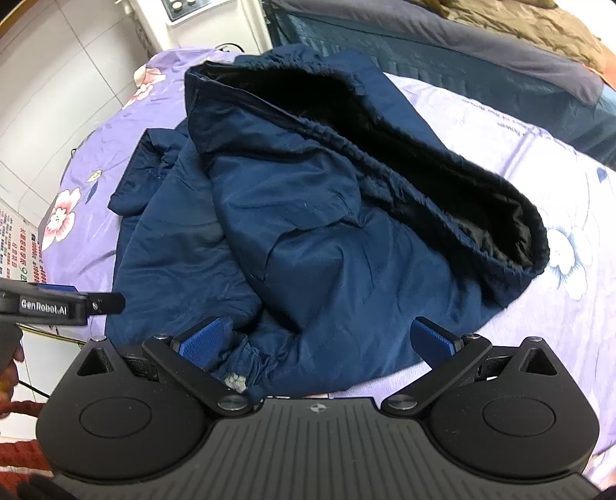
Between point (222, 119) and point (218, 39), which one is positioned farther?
point (218, 39)

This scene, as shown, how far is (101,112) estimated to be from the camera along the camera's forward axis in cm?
87.8

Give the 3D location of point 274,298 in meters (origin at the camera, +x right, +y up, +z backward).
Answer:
(-0.036, -0.043, -0.241)

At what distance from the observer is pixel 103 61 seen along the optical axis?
731mm

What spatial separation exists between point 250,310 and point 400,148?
0.710ft

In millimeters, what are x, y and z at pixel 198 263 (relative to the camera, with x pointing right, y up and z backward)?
(-127, -17, -291)

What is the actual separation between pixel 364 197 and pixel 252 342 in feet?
0.602

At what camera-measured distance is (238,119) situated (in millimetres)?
270

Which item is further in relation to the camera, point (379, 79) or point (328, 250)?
point (379, 79)

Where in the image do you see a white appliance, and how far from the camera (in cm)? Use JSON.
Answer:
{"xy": [200, 15], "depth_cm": 59.1}

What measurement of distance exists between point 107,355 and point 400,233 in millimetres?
264

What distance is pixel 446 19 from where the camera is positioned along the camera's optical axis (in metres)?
0.602

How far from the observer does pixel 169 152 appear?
389mm

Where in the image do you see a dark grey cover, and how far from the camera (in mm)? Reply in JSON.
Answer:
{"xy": [494, 50], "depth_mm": 536}

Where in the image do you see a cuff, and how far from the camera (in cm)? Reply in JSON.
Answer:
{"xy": [246, 361], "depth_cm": 21.5}

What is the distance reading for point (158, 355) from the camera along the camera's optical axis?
7.2 cm

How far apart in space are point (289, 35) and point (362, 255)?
4.319ft

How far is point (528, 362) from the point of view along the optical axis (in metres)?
0.069

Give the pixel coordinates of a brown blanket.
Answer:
(539, 26)

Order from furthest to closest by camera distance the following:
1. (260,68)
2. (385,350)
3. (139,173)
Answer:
1. (139,173)
2. (260,68)
3. (385,350)

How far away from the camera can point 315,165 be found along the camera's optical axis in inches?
11.42
